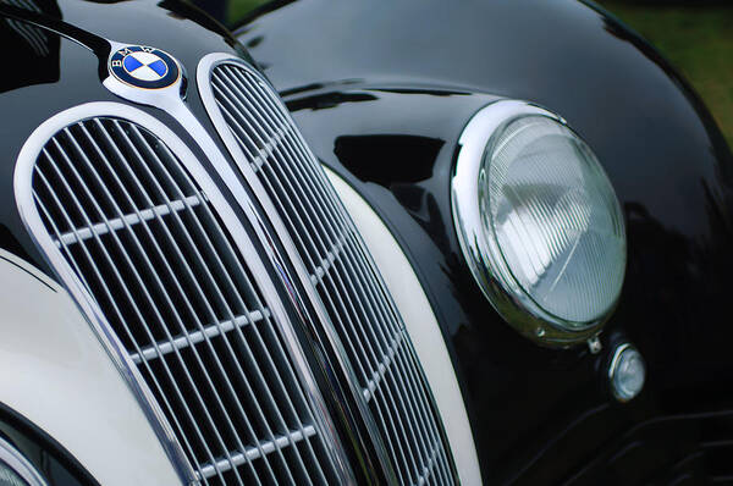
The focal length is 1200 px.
What does the horizontal grille bar near 125,221 measure lengthwise?
A: 227 mm
B: 116 mm
C: 31 mm
D: 60 mm
B
is the grille center divider bar near 302,280 over 20 mm wide
A: Yes
B: No
A
What's the depth of the chrome bezel near 488,244 in this frame?
A: 1709 mm
B: 778 mm
C: 1153 mm
C
Roughly how long would you say the headlight lens near 539,221 is?
A: 242 mm
B: 129 mm
A
